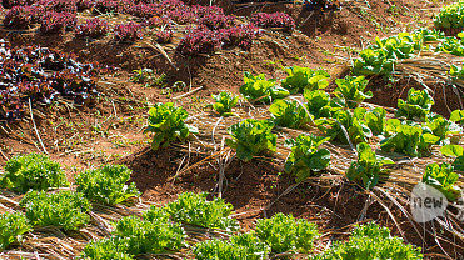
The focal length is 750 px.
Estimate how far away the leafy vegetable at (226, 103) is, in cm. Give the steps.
Edge pixels: (210, 104), (237, 104)
Physical span ≈ 28.3 cm
Span in pixels = 237 - 210 = 27 px
Distance = focal length × physical span / span in pixels = 750 × 28.3 / 27 = 786.1 cm
